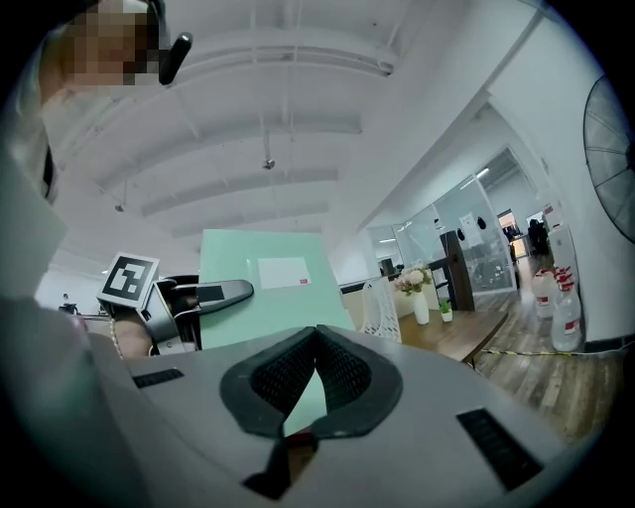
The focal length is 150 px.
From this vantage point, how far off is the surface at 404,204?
About 149.8 in
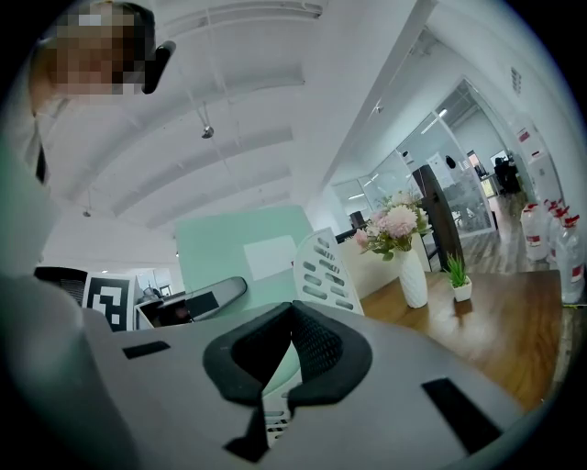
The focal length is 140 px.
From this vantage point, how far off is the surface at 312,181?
About 121.0 in
